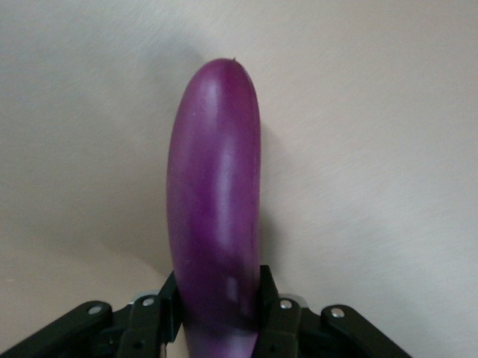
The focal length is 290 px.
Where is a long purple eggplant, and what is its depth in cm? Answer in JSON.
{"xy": [214, 147], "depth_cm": 10.0}
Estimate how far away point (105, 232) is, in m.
0.166
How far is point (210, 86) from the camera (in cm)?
10.0
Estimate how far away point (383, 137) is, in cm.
15.5
